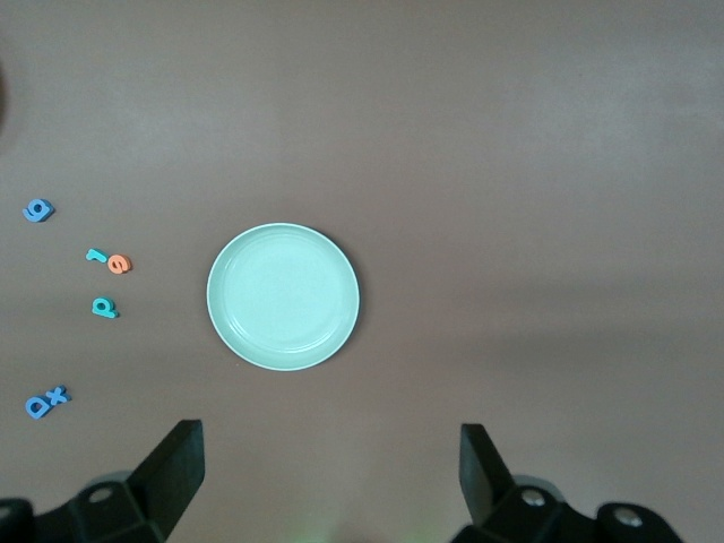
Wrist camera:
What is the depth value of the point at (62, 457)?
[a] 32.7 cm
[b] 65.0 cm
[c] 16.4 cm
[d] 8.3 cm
b
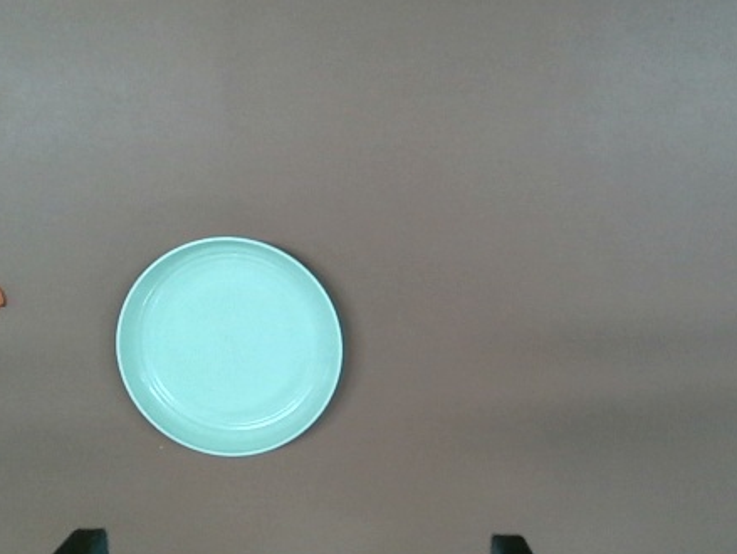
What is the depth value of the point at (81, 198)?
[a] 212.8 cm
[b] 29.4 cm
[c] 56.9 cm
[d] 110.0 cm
c
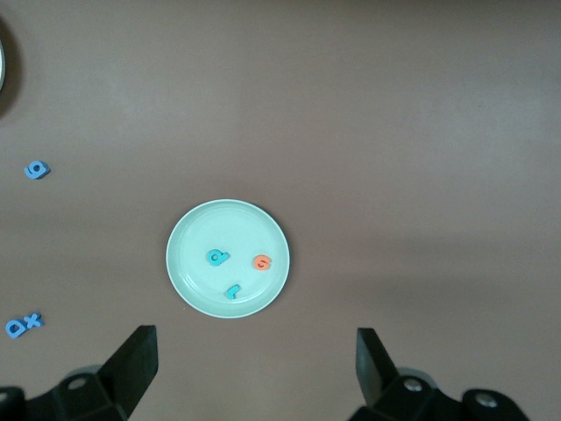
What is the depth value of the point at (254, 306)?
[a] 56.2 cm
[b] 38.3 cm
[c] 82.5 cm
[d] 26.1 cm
a
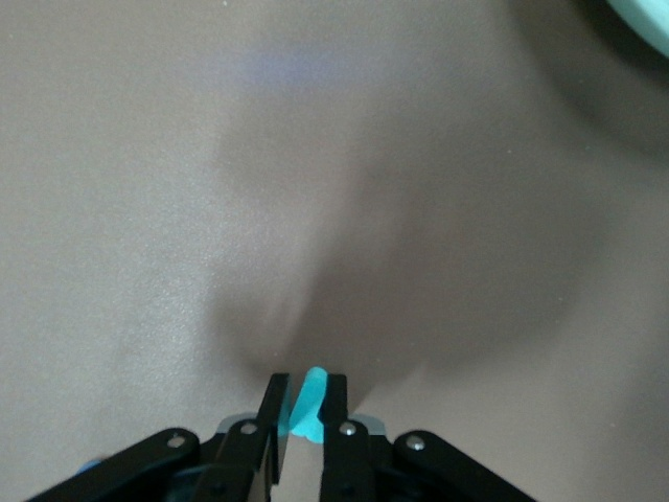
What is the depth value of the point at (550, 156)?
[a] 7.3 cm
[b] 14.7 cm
b
